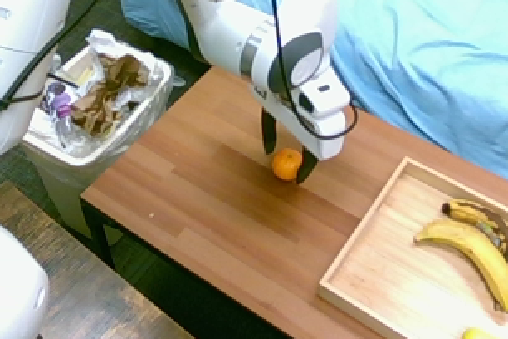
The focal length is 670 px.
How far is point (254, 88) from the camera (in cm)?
111.9
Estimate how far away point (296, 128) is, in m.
1.050
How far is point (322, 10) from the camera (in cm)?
90.9
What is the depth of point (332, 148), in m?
1.007
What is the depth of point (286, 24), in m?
0.888
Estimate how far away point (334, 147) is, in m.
1.007
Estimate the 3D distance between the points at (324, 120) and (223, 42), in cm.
19.9
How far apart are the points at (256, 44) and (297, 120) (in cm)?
20.3
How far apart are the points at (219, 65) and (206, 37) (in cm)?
4.6
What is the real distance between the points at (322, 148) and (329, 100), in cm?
7.8
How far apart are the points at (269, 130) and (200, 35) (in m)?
0.291
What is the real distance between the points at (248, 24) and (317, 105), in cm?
16.5
